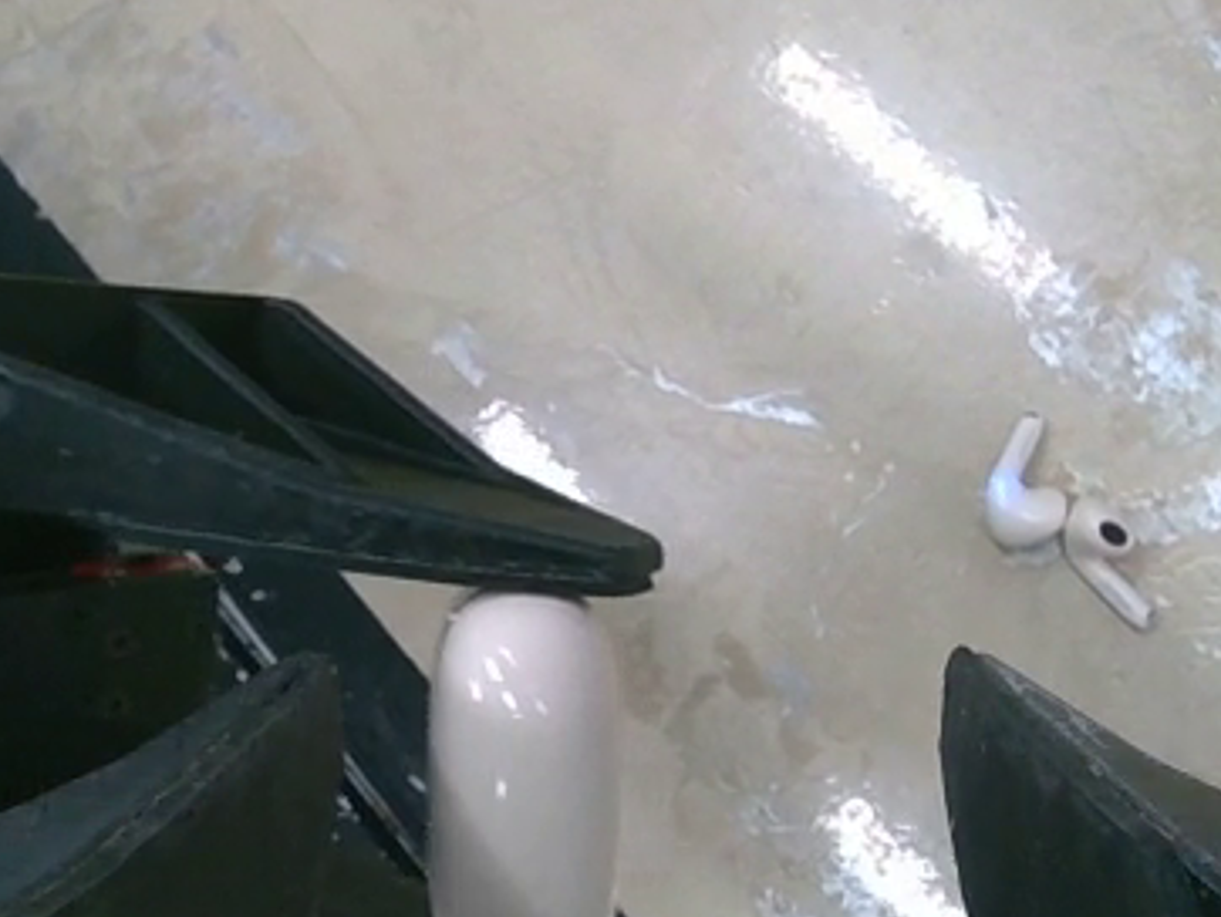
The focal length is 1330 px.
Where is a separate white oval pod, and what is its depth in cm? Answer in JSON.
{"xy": [527, 689], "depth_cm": 15.5}
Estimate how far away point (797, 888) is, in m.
0.326
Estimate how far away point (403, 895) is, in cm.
18.9
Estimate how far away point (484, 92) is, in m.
0.378
